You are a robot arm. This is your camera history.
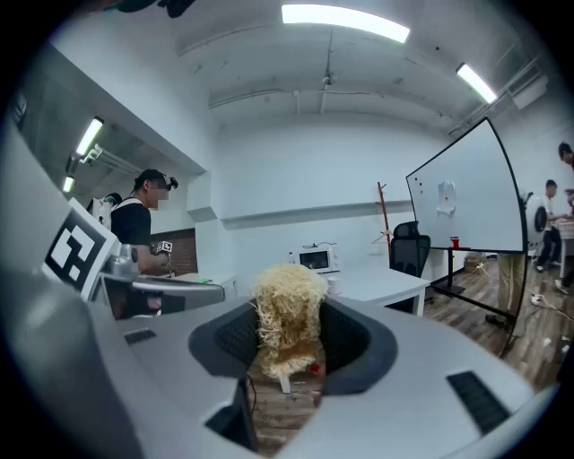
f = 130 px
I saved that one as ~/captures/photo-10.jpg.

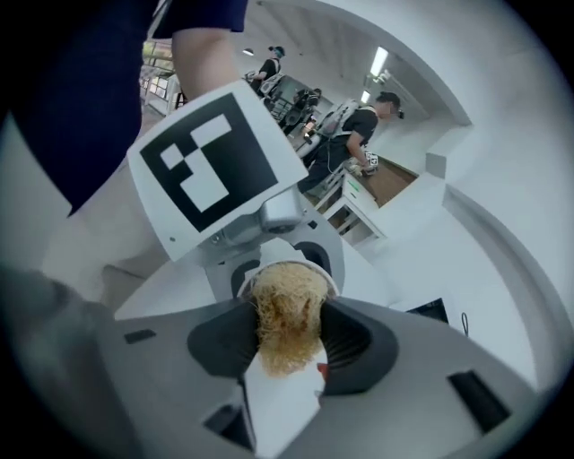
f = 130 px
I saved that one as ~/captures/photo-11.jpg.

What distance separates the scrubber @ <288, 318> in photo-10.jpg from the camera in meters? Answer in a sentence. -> Measured from the camera, the scrubber @ <288, 318> in photo-10.jpg is 0.09 metres away.
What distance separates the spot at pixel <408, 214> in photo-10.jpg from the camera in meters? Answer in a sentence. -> From the lens, the spot at pixel <408, 214> in photo-10.jpg is about 1.63 metres away.
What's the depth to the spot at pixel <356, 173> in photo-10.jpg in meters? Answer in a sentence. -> The spot at pixel <356, 173> in photo-10.jpg is at a depth of 1.62 metres.
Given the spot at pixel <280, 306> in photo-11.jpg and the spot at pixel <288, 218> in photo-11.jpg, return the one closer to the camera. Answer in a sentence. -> Looking at the spot at pixel <280, 306> in photo-11.jpg and the spot at pixel <288, 218> in photo-11.jpg, what sits nearer the lens is the spot at pixel <280, 306> in photo-11.jpg.
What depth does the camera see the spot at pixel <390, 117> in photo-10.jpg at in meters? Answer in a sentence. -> The spot at pixel <390, 117> in photo-10.jpg is at a depth of 1.66 metres.
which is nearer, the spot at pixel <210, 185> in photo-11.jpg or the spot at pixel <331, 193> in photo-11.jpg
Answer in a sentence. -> Of the two, the spot at pixel <210, 185> in photo-11.jpg and the spot at pixel <331, 193> in photo-11.jpg, the one nearest the camera is the spot at pixel <210, 185> in photo-11.jpg.
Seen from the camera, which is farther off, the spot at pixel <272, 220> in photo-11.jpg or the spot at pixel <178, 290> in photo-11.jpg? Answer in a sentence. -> Out of the spot at pixel <272, 220> in photo-11.jpg and the spot at pixel <178, 290> in photo-11.jpg, the one further from the camera is the spot at pixel <178, 290> in photo-11.jpg.
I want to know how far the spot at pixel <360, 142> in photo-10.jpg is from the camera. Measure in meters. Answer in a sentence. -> Looking through the camera, the spot at pixel <360, 142> in photo-10.jpg is about 1.66 metres away.
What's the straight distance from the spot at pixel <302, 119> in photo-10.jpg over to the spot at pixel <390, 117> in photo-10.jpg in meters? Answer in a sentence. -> As the crow flies, the spot at pixel <302, 119> in photo-10.jpg to the spot at pixel <390, 117> in photo-10.jpg is 1.60 metres.
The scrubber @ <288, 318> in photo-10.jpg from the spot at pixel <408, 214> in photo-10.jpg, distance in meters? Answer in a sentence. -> distance from the scrubber @ <288, 318> in photo-10.jpg to the spot at pixel <408, 214> in photo-10.jpg is roughly 2.34 metres
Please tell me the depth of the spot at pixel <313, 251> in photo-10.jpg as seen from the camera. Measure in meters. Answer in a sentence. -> The depth of the spot at pixel <313, 251> in photo-10.jpg is 1.23 metres.
